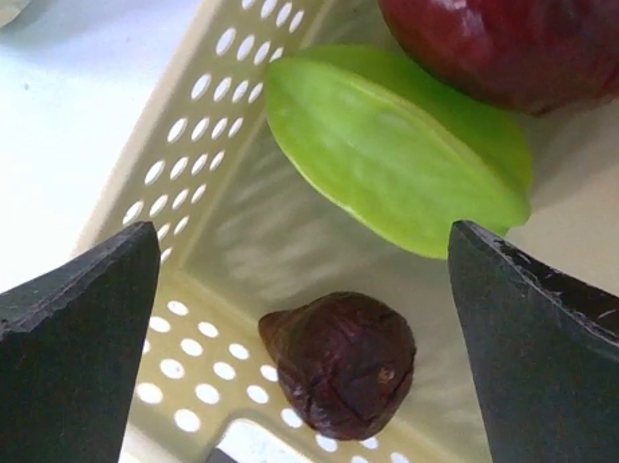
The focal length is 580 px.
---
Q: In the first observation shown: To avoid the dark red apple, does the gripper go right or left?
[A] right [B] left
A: B
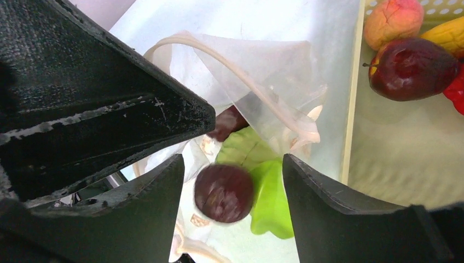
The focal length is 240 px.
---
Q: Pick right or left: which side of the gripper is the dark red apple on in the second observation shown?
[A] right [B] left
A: A
